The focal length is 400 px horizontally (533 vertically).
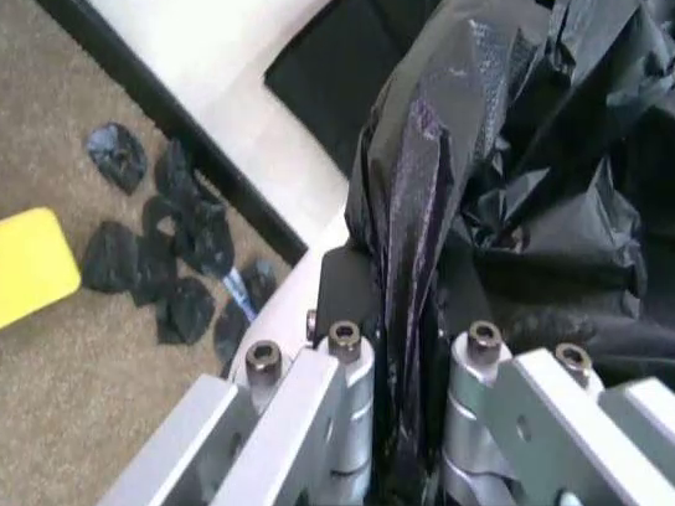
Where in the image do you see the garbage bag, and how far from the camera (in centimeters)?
(408, 315), 9.6 centimeters

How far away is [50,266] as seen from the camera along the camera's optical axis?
0.383 metres

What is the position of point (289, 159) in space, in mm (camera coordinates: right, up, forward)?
(-58, 86, 494)

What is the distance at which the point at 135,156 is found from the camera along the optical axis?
0.482 metres

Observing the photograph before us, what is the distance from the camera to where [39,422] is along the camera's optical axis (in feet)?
1.273

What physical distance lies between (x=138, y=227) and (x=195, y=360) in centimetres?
13.9

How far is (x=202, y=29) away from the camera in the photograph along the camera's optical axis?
39.8 centimetres

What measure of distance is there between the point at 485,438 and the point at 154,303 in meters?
0.464

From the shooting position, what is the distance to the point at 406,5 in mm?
310

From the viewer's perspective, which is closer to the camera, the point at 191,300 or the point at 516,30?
the point at 516,30

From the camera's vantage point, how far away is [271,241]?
0.612m

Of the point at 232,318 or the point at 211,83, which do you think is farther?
the point at 232,318

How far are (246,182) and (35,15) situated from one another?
253mm

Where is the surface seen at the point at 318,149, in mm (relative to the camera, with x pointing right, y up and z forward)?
(-22, 90, 469)

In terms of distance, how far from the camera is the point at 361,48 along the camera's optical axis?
33.9cm

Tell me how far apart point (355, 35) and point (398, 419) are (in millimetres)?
286

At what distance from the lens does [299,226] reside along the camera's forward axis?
1.915ft

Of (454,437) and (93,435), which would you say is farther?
(93,435)
